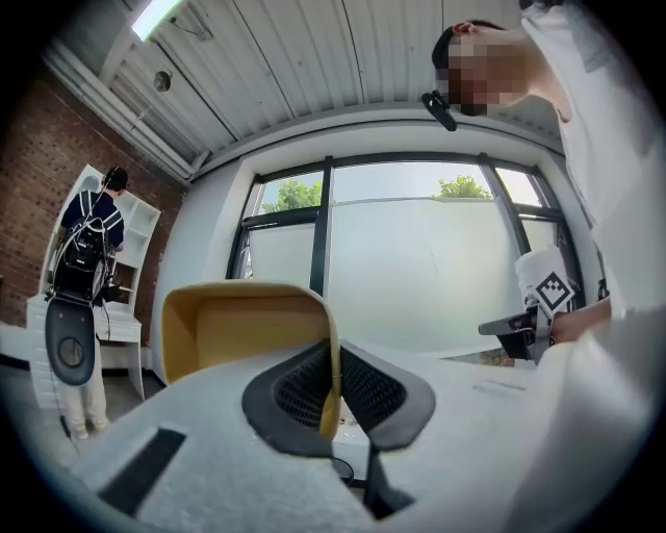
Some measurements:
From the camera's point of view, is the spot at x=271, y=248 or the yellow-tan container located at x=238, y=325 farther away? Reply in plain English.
Of the yellow-tan container located at x=238, y=325 and the spot at x=271, y=248, the one farther from the camera is the spot at x=271, y=248.

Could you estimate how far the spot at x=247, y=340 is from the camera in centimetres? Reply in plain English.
The depth of the spot at x=247, y=340 is 12.7 cm.

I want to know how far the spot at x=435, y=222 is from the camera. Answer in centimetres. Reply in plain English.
The camera sees the spot at x=435, y=222 at a depth of 110.5 cm.

